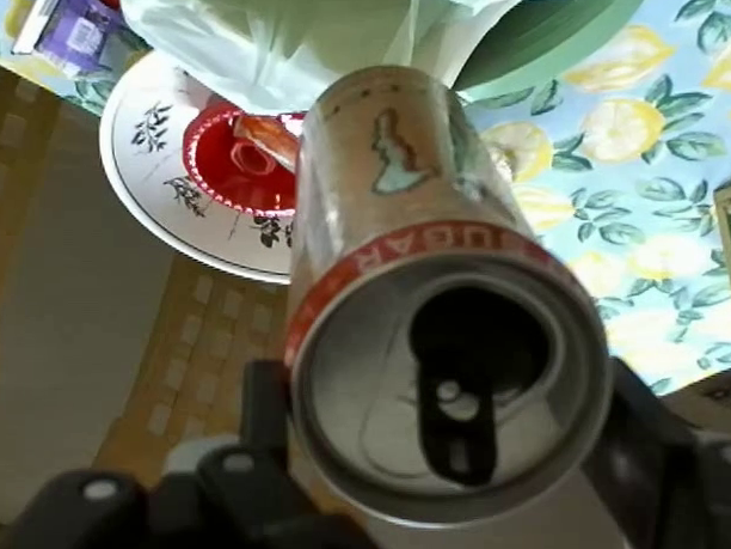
Tell me how far into the scene the spot at (450, 132) sits, measured from the camera.
Answer:
Approximately 19.6 centimetres.
Report the depth value at the spot at (179, 376).
Answer:
Approximately 110.3 centimetres.
Which is closer to where the photo was taken from, the spot at (342, 224) or the spot at (590, 213)?
Answer:
The spot at (342, 224).
Estimate the distance from the camera to the spot at (572, 243).
Answer:
Approximately 96.0 centimetres.
How far off is the spot at (590, 146) from whoever took this picture?
Answer:
Approximately 84.4 centimetres.
